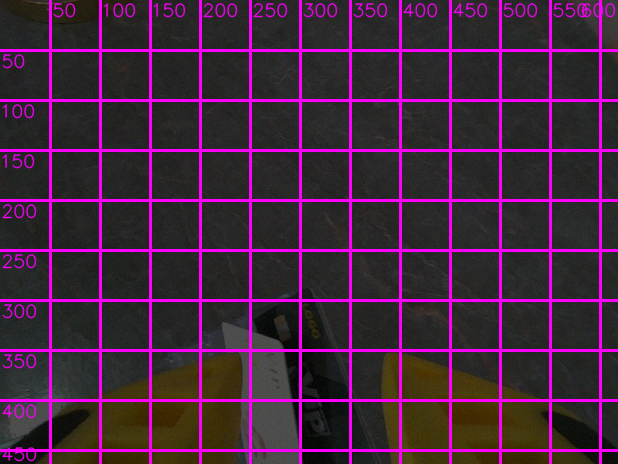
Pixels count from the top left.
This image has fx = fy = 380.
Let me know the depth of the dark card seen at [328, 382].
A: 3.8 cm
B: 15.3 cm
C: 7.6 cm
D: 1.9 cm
B
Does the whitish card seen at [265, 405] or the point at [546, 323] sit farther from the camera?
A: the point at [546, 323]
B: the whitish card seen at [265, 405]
A
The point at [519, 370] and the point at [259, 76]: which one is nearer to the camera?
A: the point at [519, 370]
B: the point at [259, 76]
A
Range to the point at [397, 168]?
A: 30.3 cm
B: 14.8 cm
A
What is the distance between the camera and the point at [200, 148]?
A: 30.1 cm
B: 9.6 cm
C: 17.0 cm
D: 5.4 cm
A
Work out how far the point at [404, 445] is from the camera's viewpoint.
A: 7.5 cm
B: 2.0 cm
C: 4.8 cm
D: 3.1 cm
A
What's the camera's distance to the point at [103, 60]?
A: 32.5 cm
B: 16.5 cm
A
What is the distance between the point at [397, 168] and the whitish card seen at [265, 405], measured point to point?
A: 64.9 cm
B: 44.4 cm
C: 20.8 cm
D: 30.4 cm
C
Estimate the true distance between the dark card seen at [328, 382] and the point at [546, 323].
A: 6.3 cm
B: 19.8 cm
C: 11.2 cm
B
